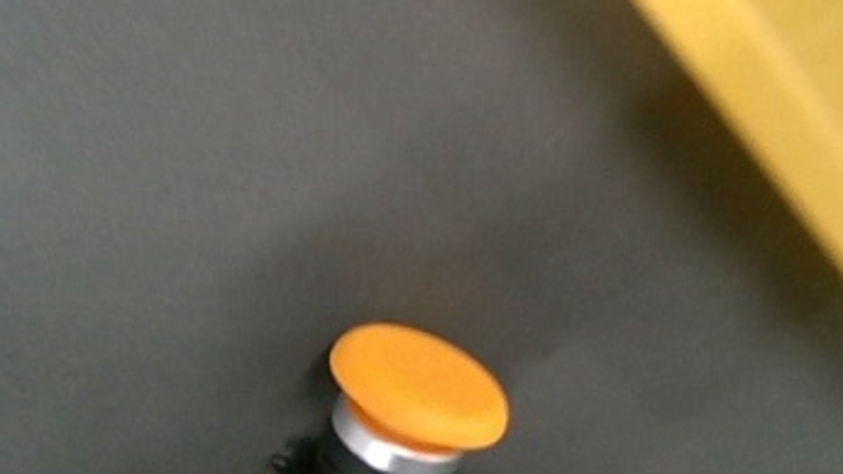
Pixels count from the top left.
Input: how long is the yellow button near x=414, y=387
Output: Around 3.9 centimeters, longest side.
